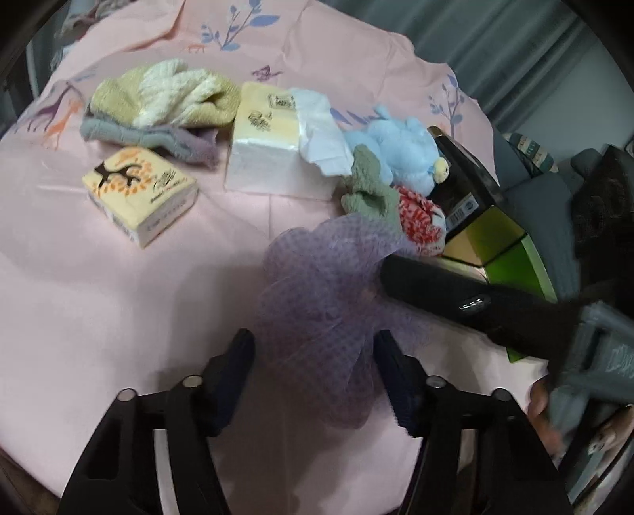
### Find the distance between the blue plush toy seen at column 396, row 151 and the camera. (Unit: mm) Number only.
201

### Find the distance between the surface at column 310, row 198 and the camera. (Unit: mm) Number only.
205

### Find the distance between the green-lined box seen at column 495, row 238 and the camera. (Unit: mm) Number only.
227

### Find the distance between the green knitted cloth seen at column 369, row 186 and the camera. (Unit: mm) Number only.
155

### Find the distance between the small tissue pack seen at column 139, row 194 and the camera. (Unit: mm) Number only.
111

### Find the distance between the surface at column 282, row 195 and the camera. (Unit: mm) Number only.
192

